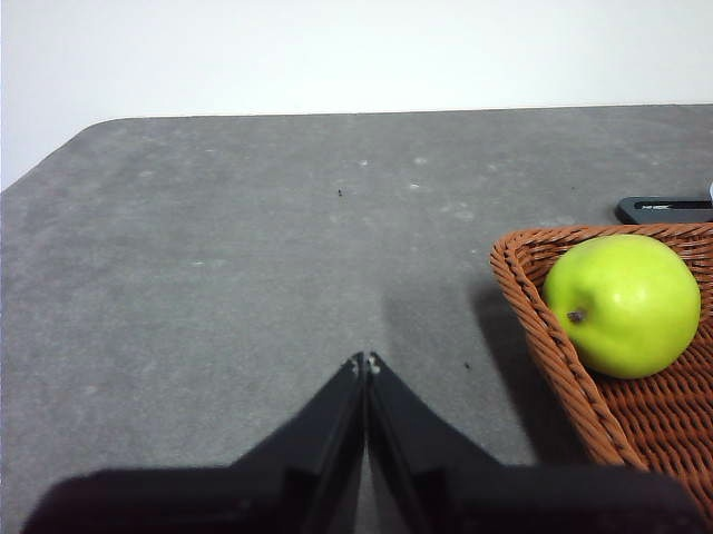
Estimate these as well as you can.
the surface at 345,40–the surface at 535,339 distance: 59 centimeters
nearer the camera, the surface at 138,316 or the surface at 9,138: the surface at 138,316
the surface at 535,339 depth estimate: 23 centimeters
the surface at 533,239/the surface at 345,40 closer to camera: the surface at 533,239
the surface at 143,283 depth (from camera): 38 centimeters
depth to the surface at 417,36: 70 centimeters
spatial distance the surface at 143,283 to the surface at 9,138: 54 centimeters
